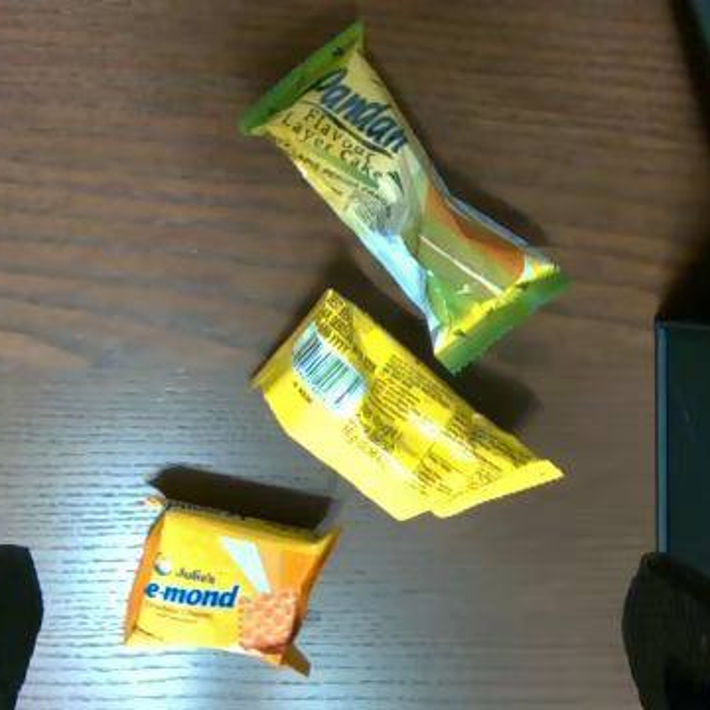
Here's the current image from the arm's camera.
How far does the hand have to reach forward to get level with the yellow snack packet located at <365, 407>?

The yellow snack packet located at <365, 407> lies ahead of the gripper tips, along the gripper axis, by 123 millimetres.

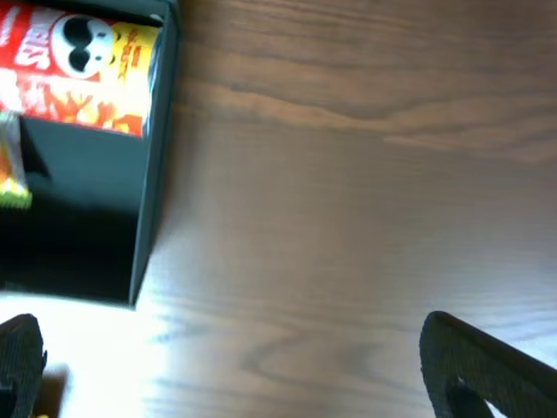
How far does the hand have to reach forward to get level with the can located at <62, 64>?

The can located at <62, 64> lies ahead of the gripper tips, along the gripper axis, by 153 millimetres.

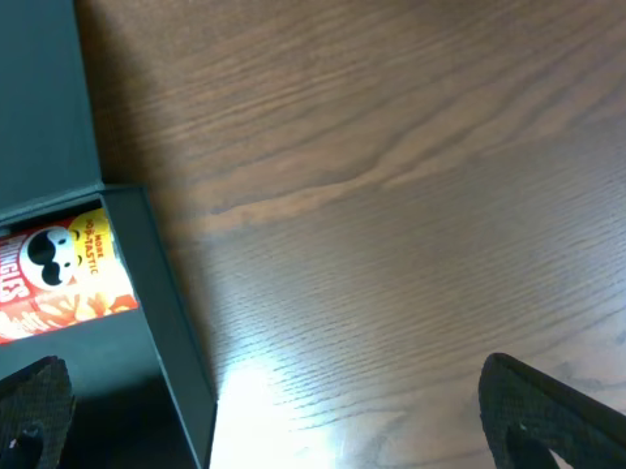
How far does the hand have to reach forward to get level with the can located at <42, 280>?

The can located at <42, 280> lies ahead of the gripper tips, along the gripper axis, by 134 millimetres.

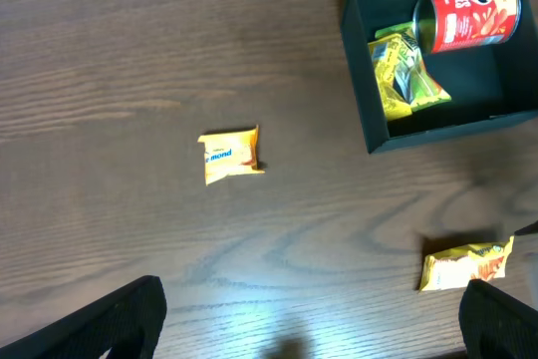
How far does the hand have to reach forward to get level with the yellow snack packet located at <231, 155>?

The yellow snack packet located at <231, 155> lies ahead of the gripper tips, along the gripper axis, by 286 millimetres.

